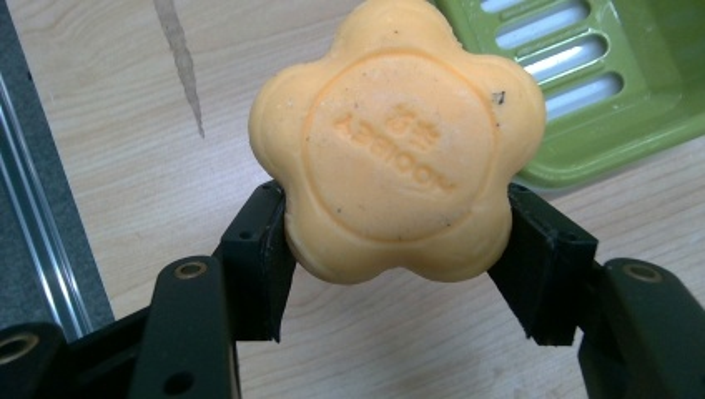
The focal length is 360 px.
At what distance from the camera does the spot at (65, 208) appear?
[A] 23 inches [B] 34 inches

B

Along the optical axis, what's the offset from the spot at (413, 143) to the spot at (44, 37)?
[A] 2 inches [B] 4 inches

B

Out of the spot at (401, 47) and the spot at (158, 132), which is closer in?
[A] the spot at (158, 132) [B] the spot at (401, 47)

B

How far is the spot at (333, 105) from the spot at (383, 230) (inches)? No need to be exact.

1 inch

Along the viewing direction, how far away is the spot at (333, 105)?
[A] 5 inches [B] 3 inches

B

